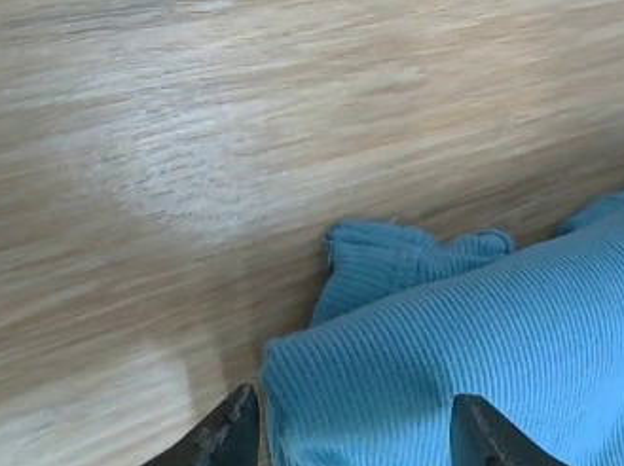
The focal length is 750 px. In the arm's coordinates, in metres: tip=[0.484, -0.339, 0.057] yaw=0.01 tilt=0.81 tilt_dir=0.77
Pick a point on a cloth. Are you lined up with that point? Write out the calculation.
Cloth: at (569, 330)
Spot straight below the gripper: (344, 387)
Gap right in the picture ≈ 0.057 m
Gap up in the picture ≈ 0.002 m
Picture right, in the arm's axes = (cos(yaw), sin(yaw)) = (cos(0.01), sin(0.01)) = (1.000, 0.010)
Picture up, in the arm's axes = (-sin(yaw), cos(yaw)) = (-0.010, 1.000)
Move = gap right × picture right + gap up × picture up = 0.057 × (1.000, 0.010) + 0.002 × (-0.010, 1.000) = (0.057, 0.003) m
Target = tip + move = (0.484, -0.339) + (0.057, 0.003) = (0.541, -0.336) m
Distance to move = √(0.057² + 0.003²) = 0.057 m
Lined up (within 0.02 m)? 0.057 ≥ 0.02, so no
